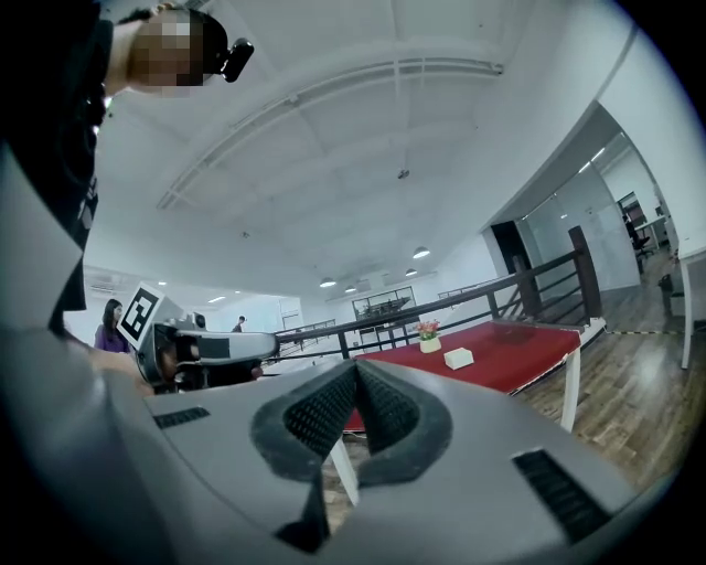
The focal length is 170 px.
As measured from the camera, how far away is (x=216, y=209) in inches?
112.46

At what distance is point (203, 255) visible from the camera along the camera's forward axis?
333.5cm

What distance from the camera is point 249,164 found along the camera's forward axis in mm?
2252

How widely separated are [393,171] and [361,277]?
4.920 metres

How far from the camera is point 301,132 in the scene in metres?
2.015

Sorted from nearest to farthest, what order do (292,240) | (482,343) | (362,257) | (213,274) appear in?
(482,343), (213,274), (292,240), (362,257)

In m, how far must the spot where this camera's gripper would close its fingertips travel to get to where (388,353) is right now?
1.299

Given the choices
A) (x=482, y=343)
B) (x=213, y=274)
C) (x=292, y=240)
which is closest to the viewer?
(x=482, y=343)

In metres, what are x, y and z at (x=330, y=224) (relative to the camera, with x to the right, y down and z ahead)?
(-0.725, -1.594, 4.746)

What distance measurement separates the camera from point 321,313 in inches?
294.25

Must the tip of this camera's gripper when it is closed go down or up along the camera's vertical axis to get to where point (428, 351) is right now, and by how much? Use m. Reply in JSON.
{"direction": "down", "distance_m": 0.419}

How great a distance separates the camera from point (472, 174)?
282.4 cm

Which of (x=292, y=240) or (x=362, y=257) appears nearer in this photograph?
(x=292, y=240)

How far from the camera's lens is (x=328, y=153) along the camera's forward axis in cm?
253.8

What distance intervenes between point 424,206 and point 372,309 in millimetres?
4757

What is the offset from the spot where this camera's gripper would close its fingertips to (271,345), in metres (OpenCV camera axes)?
(-0.076, 0.014, 0.043)

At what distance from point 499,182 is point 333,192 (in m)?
3.384

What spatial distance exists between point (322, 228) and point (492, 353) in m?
4.885

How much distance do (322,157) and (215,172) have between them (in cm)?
192.8

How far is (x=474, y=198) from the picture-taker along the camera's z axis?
122.60 inches

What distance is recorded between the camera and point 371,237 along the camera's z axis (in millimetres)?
5990

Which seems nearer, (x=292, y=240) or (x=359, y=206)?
(x=359, y=206)

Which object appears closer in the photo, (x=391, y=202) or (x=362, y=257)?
(x=391, y=202)

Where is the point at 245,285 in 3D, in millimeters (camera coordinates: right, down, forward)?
(-3405, 207, 4637)

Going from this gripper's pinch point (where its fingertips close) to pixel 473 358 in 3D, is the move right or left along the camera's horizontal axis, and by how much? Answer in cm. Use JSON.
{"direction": "right", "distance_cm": 59.5}

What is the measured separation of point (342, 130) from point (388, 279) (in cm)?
636.7

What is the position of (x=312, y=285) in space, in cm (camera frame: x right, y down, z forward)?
(-188.1, 29.6, 727.1)
